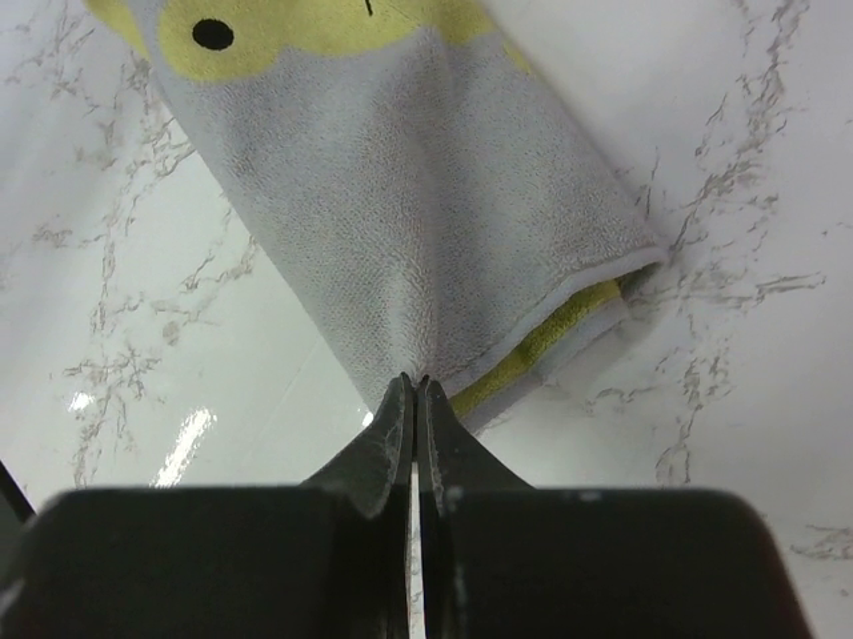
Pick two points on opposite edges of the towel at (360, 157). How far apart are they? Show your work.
True size ≈ 12.1 cm
Endpoints: (252, 233), (516, 49)
Size in pixels = √((516 - 252)² + (233 - 49)²) = 322 px
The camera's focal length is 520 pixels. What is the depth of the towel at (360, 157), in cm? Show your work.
Depth = focal length × true size / size in pixels = 520 × 12.1 / 322 = 19.5 cm
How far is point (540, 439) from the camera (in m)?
0.200
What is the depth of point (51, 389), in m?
0.325
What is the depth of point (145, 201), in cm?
29.1
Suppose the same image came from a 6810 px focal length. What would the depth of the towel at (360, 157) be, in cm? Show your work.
Depth = focal length × true size / size in pixels = 6810 × 12.1 / 322 = 255.9 cm
